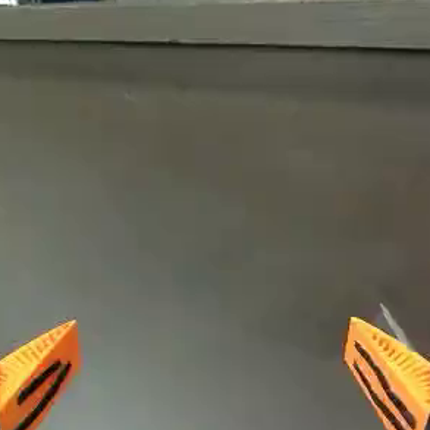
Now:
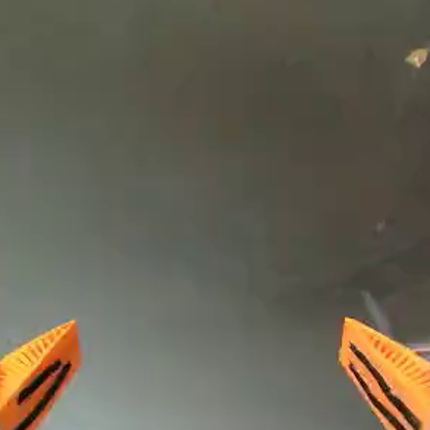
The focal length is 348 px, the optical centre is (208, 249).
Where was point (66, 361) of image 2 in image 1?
on the gripper
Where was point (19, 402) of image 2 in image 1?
on the gripper
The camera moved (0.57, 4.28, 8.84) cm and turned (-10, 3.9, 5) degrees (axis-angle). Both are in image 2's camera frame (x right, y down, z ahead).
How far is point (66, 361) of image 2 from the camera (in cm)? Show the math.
Match in image 1: it moves with the camera, so can't triangulate
Depth by eye ≈ 17.1 cm
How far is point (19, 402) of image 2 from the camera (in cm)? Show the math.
Match in image 1: it moves with the camera, so can't triangulate
Depth by eye ≈ 13.0 cm
